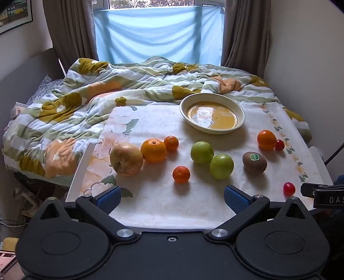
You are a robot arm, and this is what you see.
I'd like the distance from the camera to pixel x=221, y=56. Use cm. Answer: 143.6cm
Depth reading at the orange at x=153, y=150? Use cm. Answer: 33.6cm
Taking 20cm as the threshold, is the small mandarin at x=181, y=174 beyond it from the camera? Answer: Yes
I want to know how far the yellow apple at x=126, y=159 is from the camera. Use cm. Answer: 29.5cm
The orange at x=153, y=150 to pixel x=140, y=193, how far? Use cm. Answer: 9.3cm
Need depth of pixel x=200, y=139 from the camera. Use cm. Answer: 41.2cm
